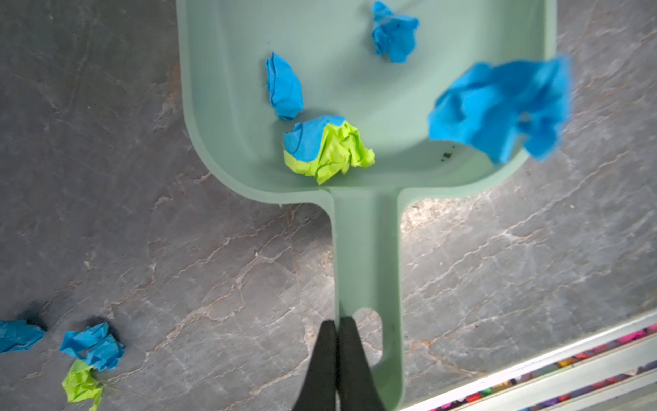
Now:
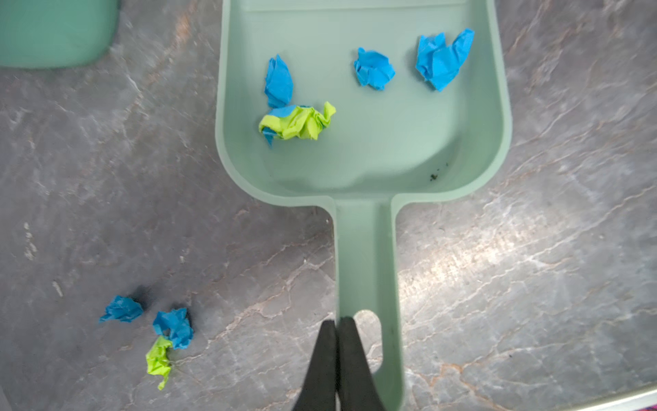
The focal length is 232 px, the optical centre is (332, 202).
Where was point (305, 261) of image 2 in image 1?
[257, 254]
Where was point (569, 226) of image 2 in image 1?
[544, 197]
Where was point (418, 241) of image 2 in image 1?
hidden
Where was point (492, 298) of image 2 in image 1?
[463, 275]
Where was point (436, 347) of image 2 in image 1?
[406, 327]
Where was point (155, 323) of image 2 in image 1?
[65, 346]
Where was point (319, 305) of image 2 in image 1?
[278, 301]
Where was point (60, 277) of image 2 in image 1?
out of view
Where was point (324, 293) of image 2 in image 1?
[284, 287]
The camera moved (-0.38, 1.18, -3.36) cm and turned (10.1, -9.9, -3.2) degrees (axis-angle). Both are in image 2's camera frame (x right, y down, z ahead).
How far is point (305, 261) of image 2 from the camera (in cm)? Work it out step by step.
In image 1: (257, 254)
Lens distortion: small
Corrected for the turn = (257, 254) rotated by (-10.1, 9.9, 3.2) degrees = (293, 293)
Parallax in y = 293 - 261 = 32 px
Pixels from centre = 293 - 202 = 91 px
Depth = (focal length * move down - pixels from centre * move ahead) / parallax = (232 * 1.18 - 91 * (-3.36)) / 32 = (273.76 - (-305.76)) / 32 = 579.52 / 32 = 18.1 cm
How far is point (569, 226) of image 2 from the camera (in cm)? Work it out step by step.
In image 1: (544, 197)
Lens distortion: small
Corrected for the turn = (544, 197) rotated by (-10.1, 9.9, 3.2) degrees = (636, 258)
Parallax in x = 636 - 569 = 67 px
Pixels from centre = 636 - 332 = 304 px
Depth = (focal length * move right - pixels from centre * move ahead) / parallax = (232 * (-0.38) - 304 * (-3.36)) / 67 = (-88.16 - (-1021.44)) / 67 = 933.28 / 67 = 13.9 cm
